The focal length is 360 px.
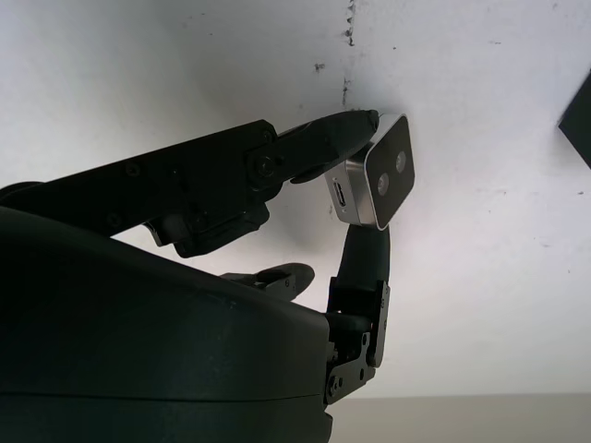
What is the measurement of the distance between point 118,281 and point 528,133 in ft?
0.65

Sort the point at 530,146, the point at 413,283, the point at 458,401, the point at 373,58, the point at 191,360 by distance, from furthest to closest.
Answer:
1. the point at 458,401
2. the point at 413,283
3. the point at 530,146
4. the point at 373,58
5. the point at 191,360

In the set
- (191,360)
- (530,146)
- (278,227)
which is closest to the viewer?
(191,360)

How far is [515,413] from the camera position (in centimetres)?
62.7

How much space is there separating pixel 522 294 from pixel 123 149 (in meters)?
0.33

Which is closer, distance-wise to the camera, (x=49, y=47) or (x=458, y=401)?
(x=49, y=47)

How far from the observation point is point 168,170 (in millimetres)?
82

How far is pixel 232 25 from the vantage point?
0.475 feet

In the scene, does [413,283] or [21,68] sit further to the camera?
[413,283]

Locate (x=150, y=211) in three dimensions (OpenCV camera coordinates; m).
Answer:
(-0.034, -0.002, 0.080)

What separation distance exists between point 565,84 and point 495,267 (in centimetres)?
16.0

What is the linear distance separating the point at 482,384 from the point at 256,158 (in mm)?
593

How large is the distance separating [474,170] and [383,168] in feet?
0.28

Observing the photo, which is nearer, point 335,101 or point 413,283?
point 335,101

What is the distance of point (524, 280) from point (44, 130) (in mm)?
350

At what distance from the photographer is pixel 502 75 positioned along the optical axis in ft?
0.51

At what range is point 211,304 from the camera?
64mm

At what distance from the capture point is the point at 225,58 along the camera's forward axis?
0.16 m

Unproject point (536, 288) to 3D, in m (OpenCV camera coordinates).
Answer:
(0.201, 0.057, 0.309)

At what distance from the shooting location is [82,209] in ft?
0.23

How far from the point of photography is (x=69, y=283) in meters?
0.05

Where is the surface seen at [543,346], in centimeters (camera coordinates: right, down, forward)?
(27.8, 14.4, 41.6)

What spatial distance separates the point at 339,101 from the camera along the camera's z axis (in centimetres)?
17.0
